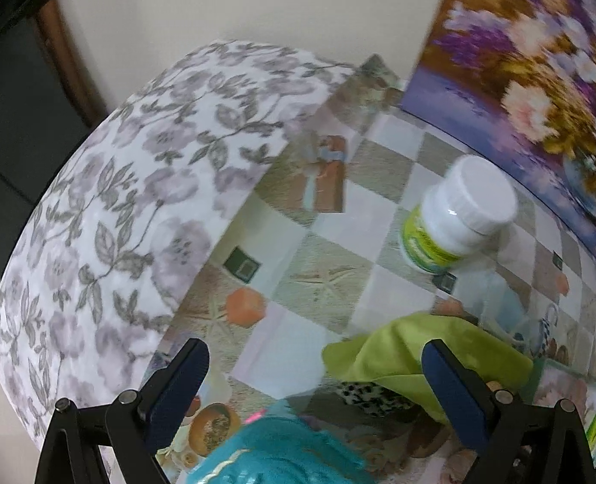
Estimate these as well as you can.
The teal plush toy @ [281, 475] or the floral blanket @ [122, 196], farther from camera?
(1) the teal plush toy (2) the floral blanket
2
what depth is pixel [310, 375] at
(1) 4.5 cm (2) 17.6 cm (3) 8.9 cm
2
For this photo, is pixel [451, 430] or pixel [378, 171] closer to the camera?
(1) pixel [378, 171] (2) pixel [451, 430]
2
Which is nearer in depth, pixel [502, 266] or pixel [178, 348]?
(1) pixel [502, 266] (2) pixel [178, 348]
2
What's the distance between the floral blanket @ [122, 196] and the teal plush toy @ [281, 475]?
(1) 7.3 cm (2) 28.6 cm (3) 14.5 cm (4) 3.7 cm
2
